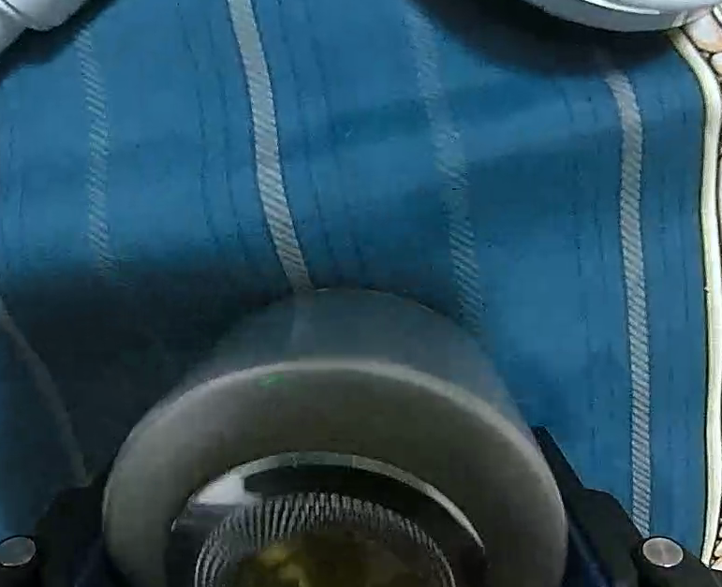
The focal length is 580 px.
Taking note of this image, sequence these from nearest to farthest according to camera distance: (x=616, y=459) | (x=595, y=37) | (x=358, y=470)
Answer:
(x=358, y=470), (x=595, y=37), (x=616, y=459)

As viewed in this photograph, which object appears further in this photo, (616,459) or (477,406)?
(616,459)

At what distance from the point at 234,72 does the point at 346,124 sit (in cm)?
2.6

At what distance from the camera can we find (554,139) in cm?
11.1

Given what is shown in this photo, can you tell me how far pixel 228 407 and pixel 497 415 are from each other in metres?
0.035

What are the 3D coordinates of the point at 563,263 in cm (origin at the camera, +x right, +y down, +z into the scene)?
(4.3, -0.6, 11.7)

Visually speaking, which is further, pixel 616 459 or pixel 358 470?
pixel 616 459

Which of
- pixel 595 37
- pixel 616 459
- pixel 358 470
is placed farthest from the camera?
pixel 616 459

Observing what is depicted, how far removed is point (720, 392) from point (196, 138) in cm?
13.7

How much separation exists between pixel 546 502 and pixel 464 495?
1.2cm

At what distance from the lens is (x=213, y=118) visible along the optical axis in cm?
11.3

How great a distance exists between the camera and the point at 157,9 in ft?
0.355

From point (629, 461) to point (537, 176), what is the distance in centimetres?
7.3

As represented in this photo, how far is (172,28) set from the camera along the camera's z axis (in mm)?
109

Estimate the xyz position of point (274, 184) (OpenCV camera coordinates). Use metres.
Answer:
(-0.017, -0.022, 0.115)

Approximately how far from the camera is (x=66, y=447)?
13.1cm

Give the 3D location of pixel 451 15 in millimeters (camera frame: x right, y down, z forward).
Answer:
(19, -56, 107)

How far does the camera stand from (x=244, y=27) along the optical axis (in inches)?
4.28

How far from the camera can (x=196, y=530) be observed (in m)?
0.073

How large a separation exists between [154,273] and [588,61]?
4.08 inches

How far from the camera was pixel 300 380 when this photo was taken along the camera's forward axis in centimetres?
7.2

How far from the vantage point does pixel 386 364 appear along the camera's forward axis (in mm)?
73

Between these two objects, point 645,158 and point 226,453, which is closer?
point 226,453
